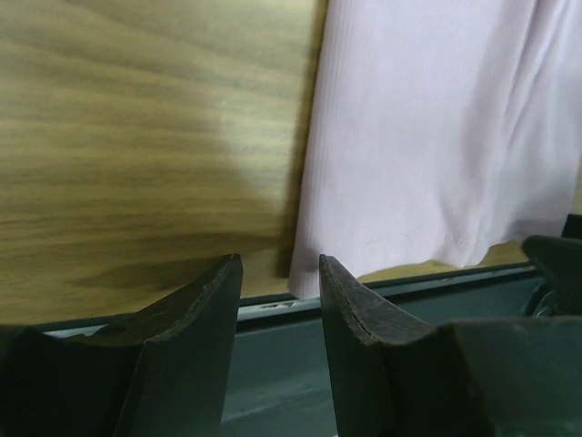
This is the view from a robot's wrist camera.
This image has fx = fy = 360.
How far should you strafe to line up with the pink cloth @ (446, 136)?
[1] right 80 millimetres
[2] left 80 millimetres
[1] right 80 millimetres
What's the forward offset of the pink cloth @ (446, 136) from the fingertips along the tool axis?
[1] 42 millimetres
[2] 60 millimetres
[2] 60 millimetres
